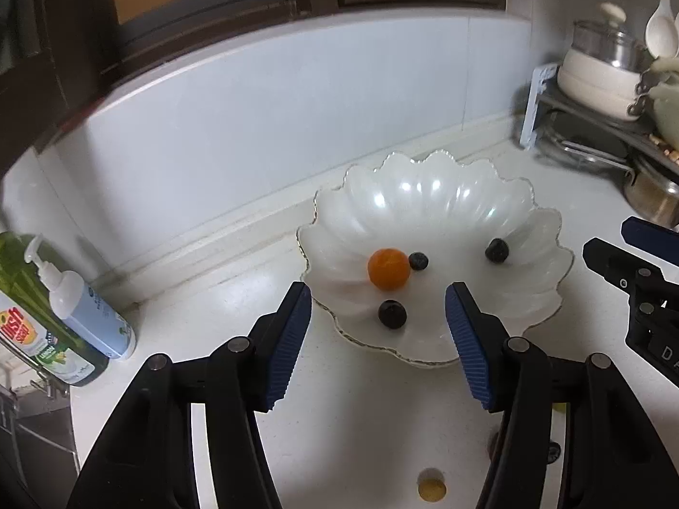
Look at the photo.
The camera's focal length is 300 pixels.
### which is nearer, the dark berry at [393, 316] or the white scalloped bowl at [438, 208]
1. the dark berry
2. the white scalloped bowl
1

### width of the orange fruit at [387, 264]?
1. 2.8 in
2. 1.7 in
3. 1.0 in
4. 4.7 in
2

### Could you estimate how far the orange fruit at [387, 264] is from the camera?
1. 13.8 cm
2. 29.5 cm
2

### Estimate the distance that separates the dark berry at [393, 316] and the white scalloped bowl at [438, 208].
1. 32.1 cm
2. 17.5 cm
2

